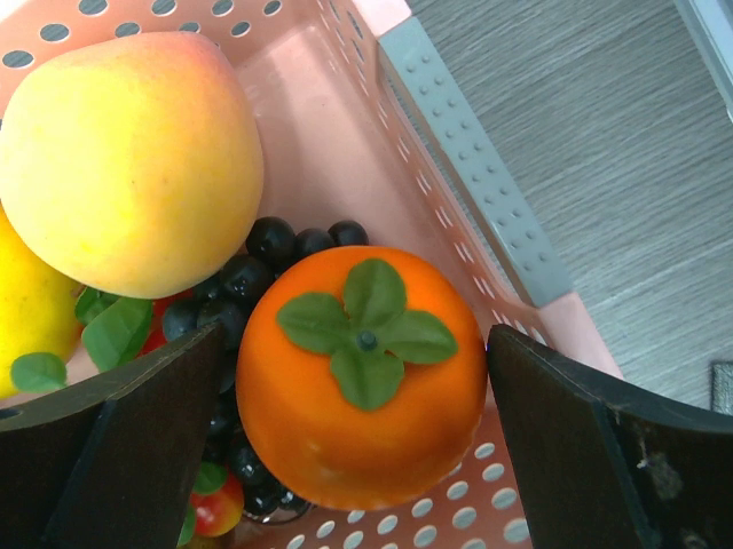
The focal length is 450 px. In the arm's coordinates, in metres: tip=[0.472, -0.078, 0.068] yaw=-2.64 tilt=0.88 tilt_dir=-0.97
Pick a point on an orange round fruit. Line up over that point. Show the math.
Orange round fruit: at (347, 456)
Spot straight below the gripper: (353, 333)
Error right in the image ~ 0.003 m
Error up in the image ~ -0.028 m
Image right, in the arm's axes = (cos(yaw), sin(yaw)) = (cos(-2.64), sin(-2.64)) = (-0.877, -0.481)
Image up, in the arm's axes = (-sin(yaw), cos(yaw)) = (0.481, -0.877)
Move = error right * image right + error up * image up = 0.003 * (-0.877, -0.481) + (-0.028) * (0.481, -0.877) = (-0.016, 0.023) m
Goal = tip + move = (0.472, -0.078) + (-0.016, 0.023) = (0.456, -0.055) m
Distance to move = sqrt((-0.016)**2 + 0.023**2) = 0.028 m
Lined up before moving (within 0.02 m)? 0.028 >= 0.02, so no
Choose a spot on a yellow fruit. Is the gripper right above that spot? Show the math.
Yellow fruit: at (131, 151)
Spot straight below the gripper: (353, 333)
Error right in the image ~ -0.057 m
Error up in the image ~ 0.053 m
Image right, in the arm's axes = (cos(yaw), sin(yaw)) = (cos(-2.64), sin(-2.64)) = (-0.877, -0.481)
Image up, in the arm's axes = (-sin(yaw), cos(yaw)) = (0.481, -0.877)
Move = error right * image right + error up * image up = -0.057 * (-0.877, -0.481) + 0.053 * (0.481, -0.877) = (0.075, -0.019) m
Goal = tip + move = (0.472, -0.078) + (0.075, -0.019) = (0.547, -0.097) m
Distance to move = sqrt(0.075**2 + (-0.019)**2) = 0.077 m
Lined up (within 0.02 m)? 0.077 >= 0.02, so no
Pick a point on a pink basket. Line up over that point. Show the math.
Pink basket: at (322, 65)
Spot straight below the gripper: (353, 333)
Error right in the image ~ -0.020 m
Error up in the image ~ 0.110 m
Image right, in the arm's axes = (cos(yaw), sin(yaw)) = (cos(-2.64), sin(-2.64)) = (-0.877, -0.481)
Image up, in the arm's axes = (-sin(yaw), cos(yaw)) = (0.481, -0.877)
Move = error right * image right + error up * image up = -0.020 * (-0.877, -0.481) + 0.110 * (0.481, -0.877) = (0.070, -0.087) m
Goal = tip + move = (0.472, -0.078) + (0.070, -0.087) = (0.542, -0.165) m
Distance to move = sqrt(0.070**2 + (-0.087)**2) = 0.112 m
Lined up before moving (within 0.02 m)? 0.112 >= 0.02, so no
